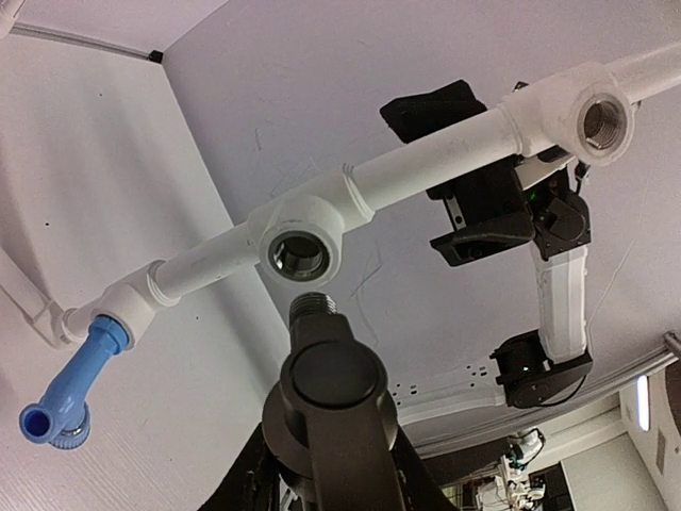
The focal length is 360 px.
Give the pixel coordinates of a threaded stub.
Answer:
(312, 307)

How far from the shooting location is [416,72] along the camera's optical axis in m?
0.56

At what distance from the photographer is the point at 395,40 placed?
1.815ft

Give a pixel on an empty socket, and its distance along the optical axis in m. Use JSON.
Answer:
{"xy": [301, 250], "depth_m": 0.169}

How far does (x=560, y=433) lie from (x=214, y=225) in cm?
564.6

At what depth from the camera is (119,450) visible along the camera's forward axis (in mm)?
291

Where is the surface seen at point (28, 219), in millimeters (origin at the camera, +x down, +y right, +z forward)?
(-32, -329, 296)

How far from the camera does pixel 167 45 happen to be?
0.65m

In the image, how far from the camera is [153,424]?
34.6 cm

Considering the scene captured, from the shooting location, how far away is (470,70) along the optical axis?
533 mm

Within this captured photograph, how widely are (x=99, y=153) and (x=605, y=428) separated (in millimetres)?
6212

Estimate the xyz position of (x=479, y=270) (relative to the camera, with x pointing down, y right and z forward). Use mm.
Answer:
(39, 265, 614)

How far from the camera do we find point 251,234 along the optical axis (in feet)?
0.61

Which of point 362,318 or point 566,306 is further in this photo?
point 362,318

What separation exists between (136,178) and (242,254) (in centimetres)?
38.5

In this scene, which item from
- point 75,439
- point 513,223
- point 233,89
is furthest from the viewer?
point 233,89

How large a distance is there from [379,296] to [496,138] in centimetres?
53.7

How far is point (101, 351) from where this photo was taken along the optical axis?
18.5 cm

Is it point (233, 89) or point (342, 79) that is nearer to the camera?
point (342, 79)
